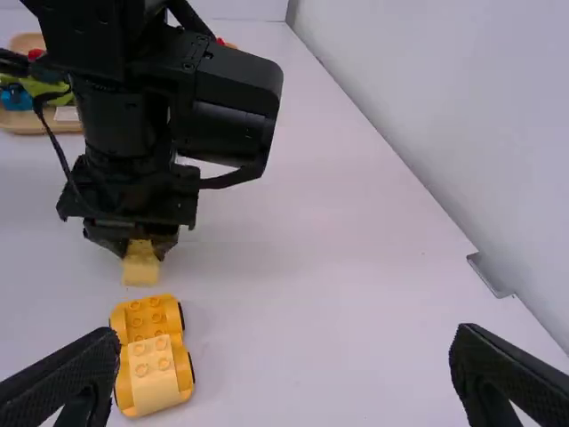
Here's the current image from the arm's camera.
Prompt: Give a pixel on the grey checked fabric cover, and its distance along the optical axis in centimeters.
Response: No grey checked fabric cover visible

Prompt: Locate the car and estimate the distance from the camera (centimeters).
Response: (x=134, y=315), 30.3 cm

